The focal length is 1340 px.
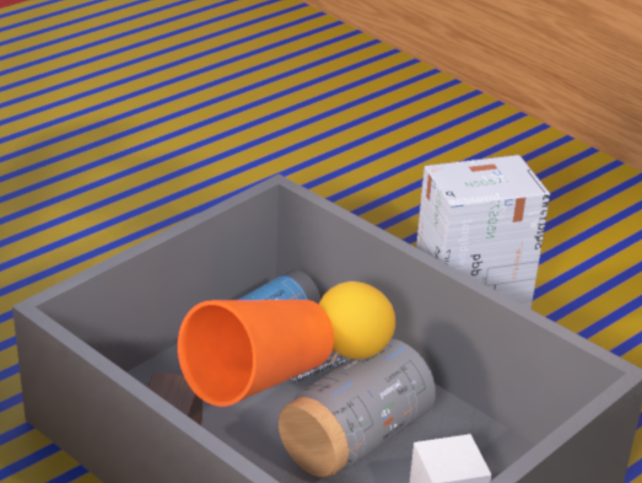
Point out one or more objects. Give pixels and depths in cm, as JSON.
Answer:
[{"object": "cup", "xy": [228, 352], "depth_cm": 105.3}, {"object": "box", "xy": [485, 221], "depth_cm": 115.7}, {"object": "jar", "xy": [356, 409], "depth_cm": 105.2}, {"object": "cube", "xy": [446, 476], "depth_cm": 101.9}]

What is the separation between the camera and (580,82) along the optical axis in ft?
5.04

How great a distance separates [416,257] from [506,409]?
0.15 m

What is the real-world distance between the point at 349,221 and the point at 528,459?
321 millimetres

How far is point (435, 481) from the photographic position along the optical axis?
1.01 meters

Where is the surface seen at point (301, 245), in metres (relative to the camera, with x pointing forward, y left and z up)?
(1.241, 0.018, -0.003)

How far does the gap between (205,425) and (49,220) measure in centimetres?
36.1

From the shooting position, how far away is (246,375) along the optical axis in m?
1.05

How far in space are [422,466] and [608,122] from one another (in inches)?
24.83

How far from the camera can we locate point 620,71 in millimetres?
1486

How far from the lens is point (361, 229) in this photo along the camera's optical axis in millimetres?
1172

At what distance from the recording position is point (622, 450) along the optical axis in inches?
41.40

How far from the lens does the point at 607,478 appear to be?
105.2 cm

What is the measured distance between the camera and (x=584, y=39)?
1509 mm

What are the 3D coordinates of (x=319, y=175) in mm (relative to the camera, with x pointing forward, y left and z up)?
(1478, 1, 73)
